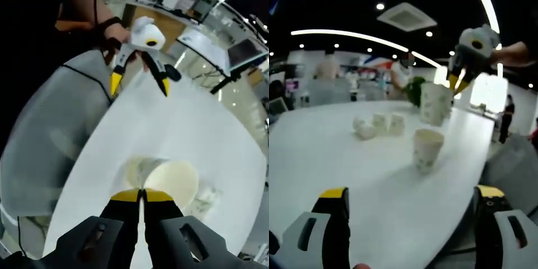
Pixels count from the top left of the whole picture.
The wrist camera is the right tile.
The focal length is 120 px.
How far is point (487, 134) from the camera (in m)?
0.761
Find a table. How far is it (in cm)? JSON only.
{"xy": [318, 162], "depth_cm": 24.0}
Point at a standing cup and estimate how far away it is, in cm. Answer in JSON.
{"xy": [427, 149], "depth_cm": 24.8}
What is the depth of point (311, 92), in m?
0.747
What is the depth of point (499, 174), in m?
0.280
